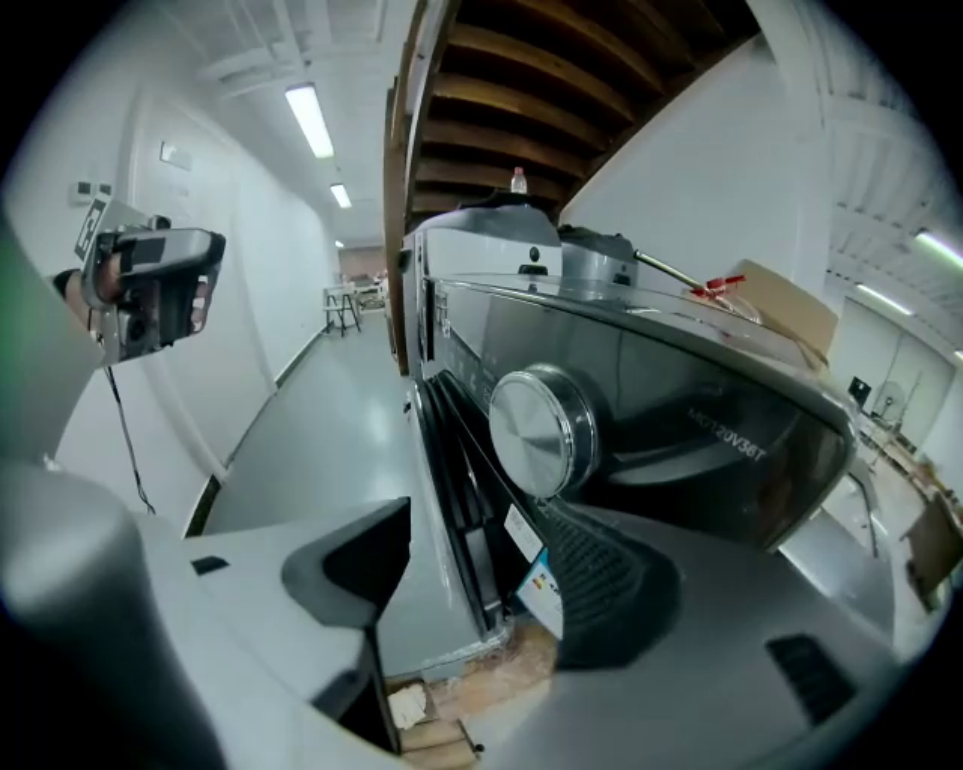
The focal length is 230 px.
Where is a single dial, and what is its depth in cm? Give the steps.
Pixel: (543, 435)
Opposite edges: (525, 370), (562, 490)
Apparent size = sqrt((562 - 525)^2 + (490 - 370)^2) = 126 px
Physical size: about 5.5 cm
Depth = focal length * physical size / apparent size = 230 * 5.5 / 126 = 10.0 cm
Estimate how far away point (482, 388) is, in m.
0.177
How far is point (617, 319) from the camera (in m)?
0.074
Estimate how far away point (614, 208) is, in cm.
115.7
